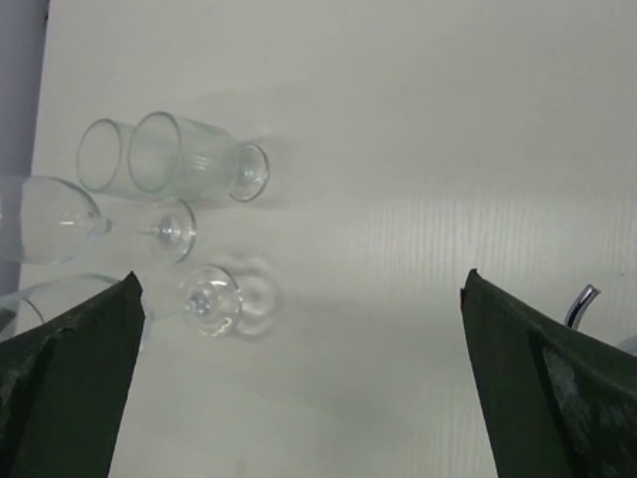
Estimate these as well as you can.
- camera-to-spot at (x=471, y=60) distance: 42.0 centimeters
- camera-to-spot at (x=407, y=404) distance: 43.3 centimeters
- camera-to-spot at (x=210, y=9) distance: 59.1 centimeters
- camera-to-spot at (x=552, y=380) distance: 9.2 centimeters
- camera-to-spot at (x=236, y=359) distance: 53.6 centimeters
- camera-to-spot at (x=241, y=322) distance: 53.5 centimeters
